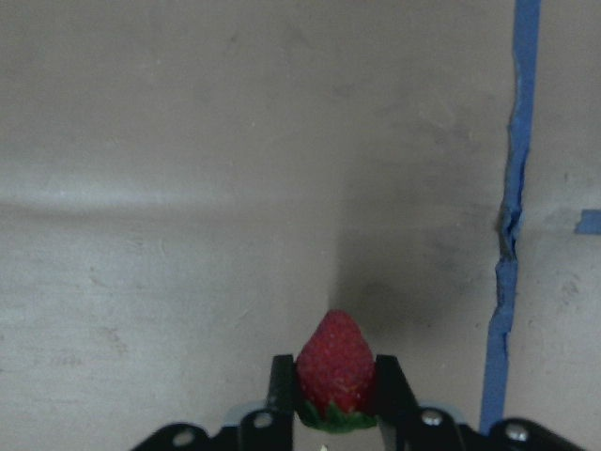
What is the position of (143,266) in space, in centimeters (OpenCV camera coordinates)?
(-6.5, 1.6, 17.9)

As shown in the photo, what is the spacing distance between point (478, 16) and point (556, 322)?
0.129 metres

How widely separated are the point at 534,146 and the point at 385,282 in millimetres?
80

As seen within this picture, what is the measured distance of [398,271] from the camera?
18.0 centimetres

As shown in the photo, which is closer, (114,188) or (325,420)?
(325,420)

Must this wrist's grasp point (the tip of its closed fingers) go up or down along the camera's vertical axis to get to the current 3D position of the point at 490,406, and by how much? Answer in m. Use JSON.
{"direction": "down", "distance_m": 0.020}

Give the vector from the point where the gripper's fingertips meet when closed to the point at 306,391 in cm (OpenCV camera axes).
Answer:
(-1.1, -0.5, -2.0)

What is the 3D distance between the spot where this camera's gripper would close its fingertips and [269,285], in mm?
47

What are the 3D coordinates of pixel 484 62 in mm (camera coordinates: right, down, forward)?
(71, -64, 169)

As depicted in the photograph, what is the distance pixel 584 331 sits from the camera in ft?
0.604

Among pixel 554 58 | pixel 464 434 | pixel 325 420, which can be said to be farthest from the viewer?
pixel 554 58

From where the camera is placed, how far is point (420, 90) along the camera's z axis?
0.170 meters

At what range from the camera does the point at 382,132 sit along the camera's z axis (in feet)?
0.566

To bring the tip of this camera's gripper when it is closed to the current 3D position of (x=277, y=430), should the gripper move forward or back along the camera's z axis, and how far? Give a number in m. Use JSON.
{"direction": "back", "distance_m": 0.051}

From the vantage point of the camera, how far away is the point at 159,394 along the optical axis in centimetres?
18.7

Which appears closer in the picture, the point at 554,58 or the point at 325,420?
the point at 325,420

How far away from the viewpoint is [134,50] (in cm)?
16.8

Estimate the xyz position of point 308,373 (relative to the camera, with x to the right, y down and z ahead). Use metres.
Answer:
(0.002, 0.048, 0.144)

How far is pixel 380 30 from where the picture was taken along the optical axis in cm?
16.7

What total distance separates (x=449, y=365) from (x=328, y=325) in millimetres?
64

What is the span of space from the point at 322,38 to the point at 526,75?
0.265 ft

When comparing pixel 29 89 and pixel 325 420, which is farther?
pixel 29 89

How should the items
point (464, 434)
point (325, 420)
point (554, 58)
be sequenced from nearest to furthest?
point (464, 434) → point (325, 420) → point (554, 58)

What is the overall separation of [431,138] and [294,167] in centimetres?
5.6

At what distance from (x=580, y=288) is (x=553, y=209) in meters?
0.036

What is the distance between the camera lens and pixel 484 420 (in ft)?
0.622

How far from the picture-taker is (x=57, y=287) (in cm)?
18.0
